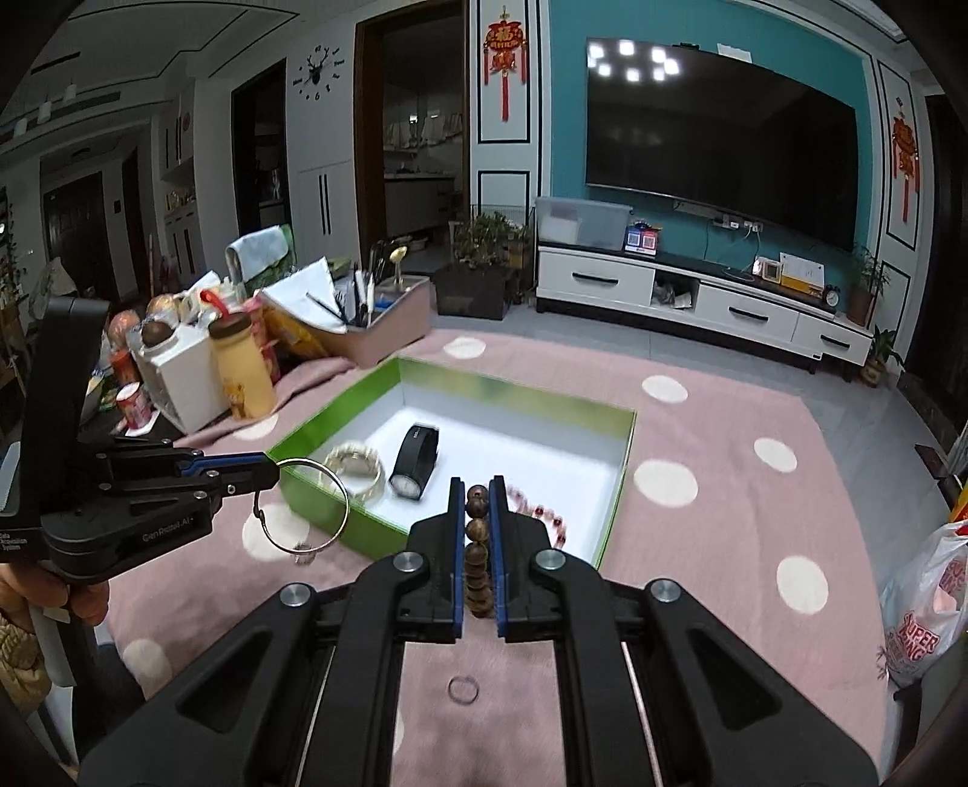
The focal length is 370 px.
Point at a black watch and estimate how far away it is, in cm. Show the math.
Position in the image: (418, 449)
Edges: (403, 497), (428, 426)
Span in pixels = √((428 − 403)² + (497 − 426)²) = 75 px
Real span ≈ 7.1 cm
Depth = focal length × real span / span in pixels = 370 × 7.1 / 75 = 35.0 cm
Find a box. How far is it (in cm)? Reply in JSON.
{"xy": [556, 447], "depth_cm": 39.1}
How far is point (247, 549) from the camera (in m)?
0.273
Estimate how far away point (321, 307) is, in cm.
50.4
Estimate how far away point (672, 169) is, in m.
1.505
